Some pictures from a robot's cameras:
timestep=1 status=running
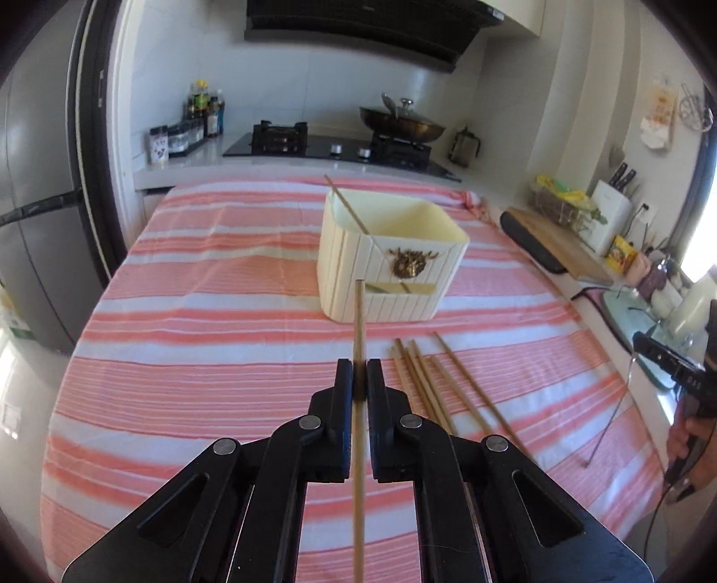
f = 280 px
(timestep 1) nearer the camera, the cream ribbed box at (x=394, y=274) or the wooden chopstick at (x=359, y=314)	the wooden chopstick
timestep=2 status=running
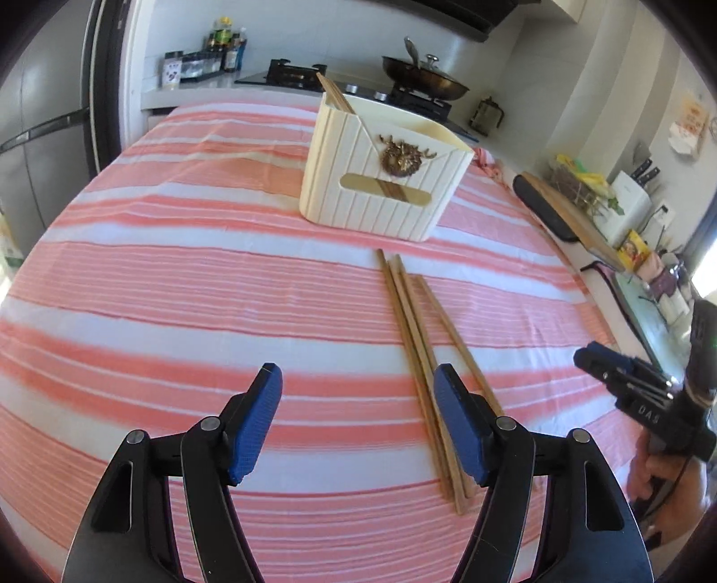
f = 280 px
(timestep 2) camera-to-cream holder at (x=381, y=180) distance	25.2 cm
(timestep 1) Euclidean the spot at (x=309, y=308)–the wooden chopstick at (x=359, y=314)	20.4 cm
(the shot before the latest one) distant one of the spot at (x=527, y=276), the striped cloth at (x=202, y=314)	the spot at (x=527, y=276)
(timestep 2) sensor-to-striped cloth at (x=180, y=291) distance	18.6 cm
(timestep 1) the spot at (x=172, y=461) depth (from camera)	17.2 cm
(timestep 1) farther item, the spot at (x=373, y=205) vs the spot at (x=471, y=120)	the spot at (x=471, y=120)
